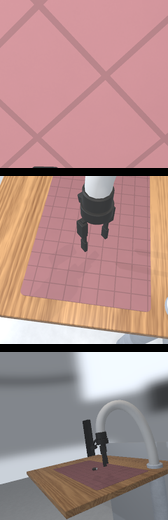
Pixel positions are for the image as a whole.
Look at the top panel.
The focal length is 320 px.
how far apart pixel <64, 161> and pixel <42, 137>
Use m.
0.018 m
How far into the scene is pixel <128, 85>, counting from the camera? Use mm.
161 mm
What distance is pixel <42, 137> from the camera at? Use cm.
16.2 cm
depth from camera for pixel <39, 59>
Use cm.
15.2 cm
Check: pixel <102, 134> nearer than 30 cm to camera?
yep
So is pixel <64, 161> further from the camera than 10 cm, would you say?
yep
